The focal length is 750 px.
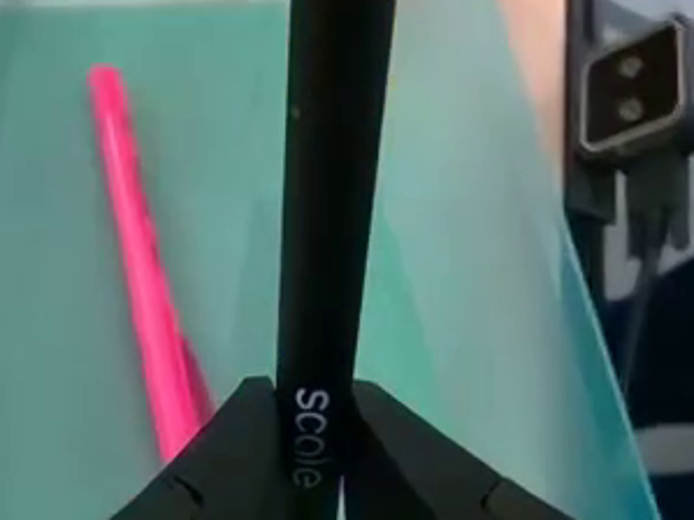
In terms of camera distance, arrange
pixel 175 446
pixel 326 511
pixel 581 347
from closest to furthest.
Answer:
pixel 326 511
pixel 175 446
pixel 581 347

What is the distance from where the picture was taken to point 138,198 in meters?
0.22

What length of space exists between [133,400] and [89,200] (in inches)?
2.42

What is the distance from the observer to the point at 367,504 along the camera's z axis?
0.09 m

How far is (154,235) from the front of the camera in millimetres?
228

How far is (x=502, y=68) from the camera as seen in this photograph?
22.9cm

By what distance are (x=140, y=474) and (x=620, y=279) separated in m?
0.21

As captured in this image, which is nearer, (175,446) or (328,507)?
(328,507)

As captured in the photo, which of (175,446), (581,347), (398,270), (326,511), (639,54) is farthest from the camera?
(639,54)

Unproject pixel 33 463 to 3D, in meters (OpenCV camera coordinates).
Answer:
(-0.086, 0.056, 0.195)

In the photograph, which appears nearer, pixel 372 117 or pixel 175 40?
pixel 372 117

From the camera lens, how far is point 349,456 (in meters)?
0.10

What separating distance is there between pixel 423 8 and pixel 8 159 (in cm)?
14.0

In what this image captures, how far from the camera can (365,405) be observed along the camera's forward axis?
96mm

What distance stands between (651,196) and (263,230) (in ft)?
0.51

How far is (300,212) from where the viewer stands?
0.286ft

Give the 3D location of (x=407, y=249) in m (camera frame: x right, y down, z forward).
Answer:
(0.021, -0.004, 0.274)

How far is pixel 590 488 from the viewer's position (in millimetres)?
244

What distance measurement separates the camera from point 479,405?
0.877 feet

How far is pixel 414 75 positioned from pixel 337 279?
18.6 centimetres

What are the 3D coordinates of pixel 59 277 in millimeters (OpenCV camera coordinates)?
(-84, 5, 210)

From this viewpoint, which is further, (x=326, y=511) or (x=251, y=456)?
(x=326, y=511)
